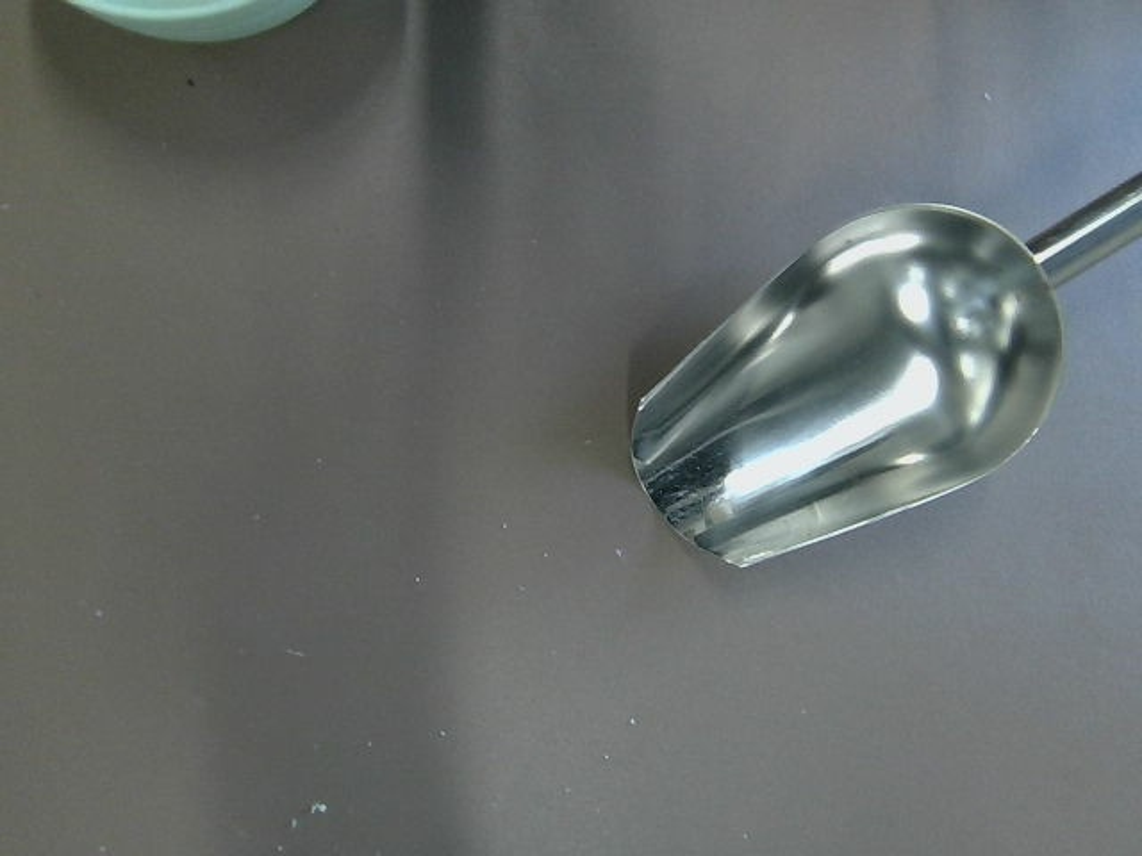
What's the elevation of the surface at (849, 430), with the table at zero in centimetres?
2.4 centimeters
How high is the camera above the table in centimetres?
30.8 centimeters
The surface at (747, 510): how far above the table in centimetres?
1.5 centimeters
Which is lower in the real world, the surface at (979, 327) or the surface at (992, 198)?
The surface at (992, 198)
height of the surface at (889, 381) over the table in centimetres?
2.6 centimeters
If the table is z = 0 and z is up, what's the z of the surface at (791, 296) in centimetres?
3.1 centimeters
